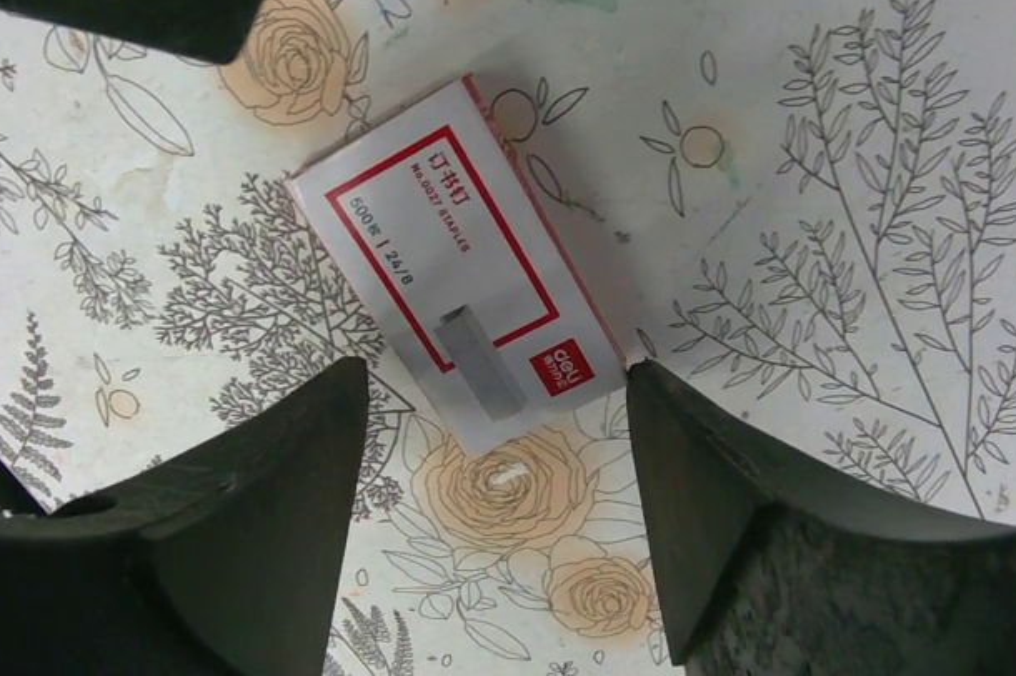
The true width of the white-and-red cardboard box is 0.039 m.
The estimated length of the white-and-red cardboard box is 0.068 m.
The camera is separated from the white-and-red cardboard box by 0.132 m.
